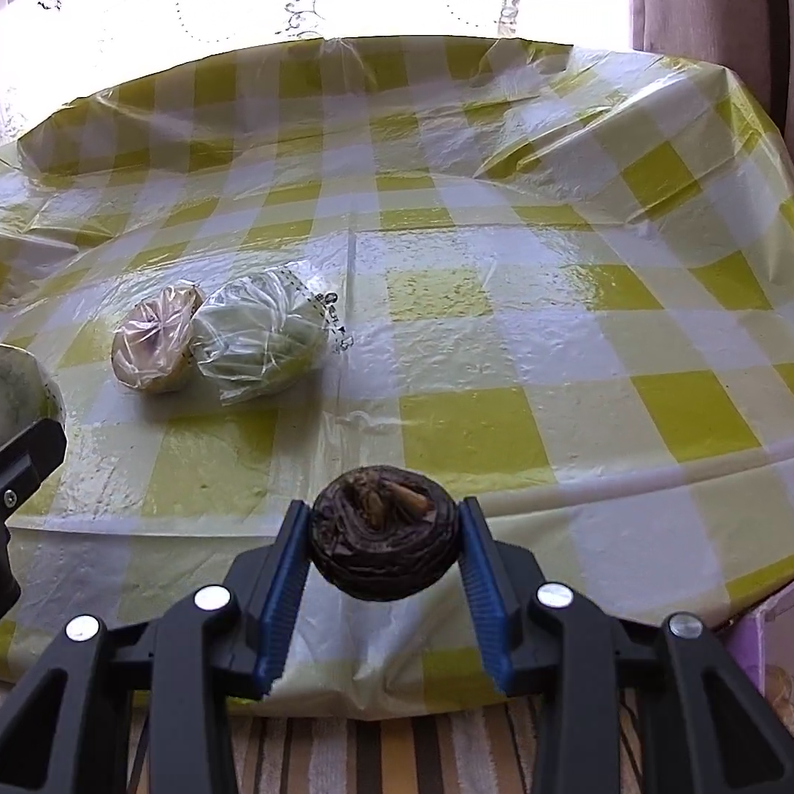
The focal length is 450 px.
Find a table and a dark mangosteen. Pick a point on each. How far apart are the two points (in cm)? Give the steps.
Table: at (534, 331), depth: about 22.6 cm
Dark mangosteen: at (384, 536), depth: about 10.5 cm
Difference in the image plane: about 10.5 cm
Depth difference = 22.6 - 10.5 = 12.1 cm
Total distance = sqrt(difference in the image plane^2 + depth difference^2) = sqrt(10.5^2 + 12.1^2) = 16.0 cm
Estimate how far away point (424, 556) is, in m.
0.103
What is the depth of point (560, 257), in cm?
28.4
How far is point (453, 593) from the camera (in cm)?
13.4
